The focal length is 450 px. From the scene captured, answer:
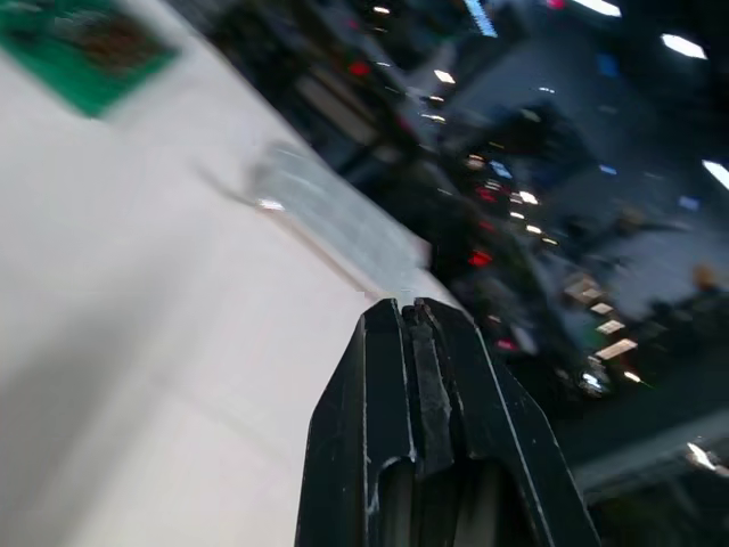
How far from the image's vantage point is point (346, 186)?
0.49m

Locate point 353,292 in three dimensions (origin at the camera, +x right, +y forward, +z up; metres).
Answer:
(-0.006, 0.443, -0.019)

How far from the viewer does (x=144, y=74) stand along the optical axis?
322 millimetres

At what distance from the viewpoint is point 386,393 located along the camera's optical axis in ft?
0.21

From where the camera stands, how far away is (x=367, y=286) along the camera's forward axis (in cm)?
44.7

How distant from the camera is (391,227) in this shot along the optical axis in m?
0.51

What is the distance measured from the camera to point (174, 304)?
25.7 cm

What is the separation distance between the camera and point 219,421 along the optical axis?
0.777ft

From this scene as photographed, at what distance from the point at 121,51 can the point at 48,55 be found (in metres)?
0.06

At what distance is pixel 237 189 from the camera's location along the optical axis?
0.38m

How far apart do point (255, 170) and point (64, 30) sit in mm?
175

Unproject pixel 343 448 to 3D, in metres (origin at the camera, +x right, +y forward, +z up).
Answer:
(-0.002, 0.060, -0.024)

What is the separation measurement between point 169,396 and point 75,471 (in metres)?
0.06

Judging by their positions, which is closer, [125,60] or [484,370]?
[484,370]

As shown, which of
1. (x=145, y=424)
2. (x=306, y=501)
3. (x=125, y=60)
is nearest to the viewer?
(x=306, y=501)

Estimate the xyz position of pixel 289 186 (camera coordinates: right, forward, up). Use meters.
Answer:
(-0.064, 0.414, 0.080)

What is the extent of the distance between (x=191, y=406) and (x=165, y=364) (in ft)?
0.08

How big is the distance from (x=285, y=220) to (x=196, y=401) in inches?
7.86

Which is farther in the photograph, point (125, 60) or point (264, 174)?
point (264, 174)

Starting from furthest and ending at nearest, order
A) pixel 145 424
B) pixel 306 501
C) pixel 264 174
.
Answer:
pixel 264 174 > pixel 145 424 > pixel 306 501

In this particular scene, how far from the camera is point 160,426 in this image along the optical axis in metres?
0.21

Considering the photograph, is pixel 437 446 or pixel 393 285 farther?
pixel 393 285
